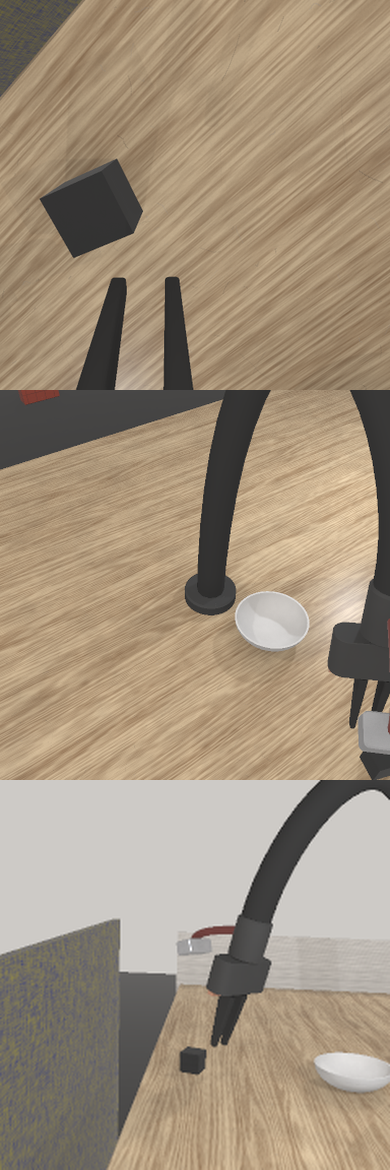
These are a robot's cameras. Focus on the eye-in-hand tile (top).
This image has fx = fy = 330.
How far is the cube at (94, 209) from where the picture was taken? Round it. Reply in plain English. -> About 15 cm from the camera.
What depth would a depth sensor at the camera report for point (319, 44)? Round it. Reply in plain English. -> 17 cm or so.
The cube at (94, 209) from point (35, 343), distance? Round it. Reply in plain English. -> Around 12 cm, point to point.
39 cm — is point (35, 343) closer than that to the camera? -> yes
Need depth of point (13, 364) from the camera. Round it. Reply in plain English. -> Point (13, 364) sits about 22 cm away.
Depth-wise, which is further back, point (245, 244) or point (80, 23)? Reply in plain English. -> The farther one is point (245, 244).
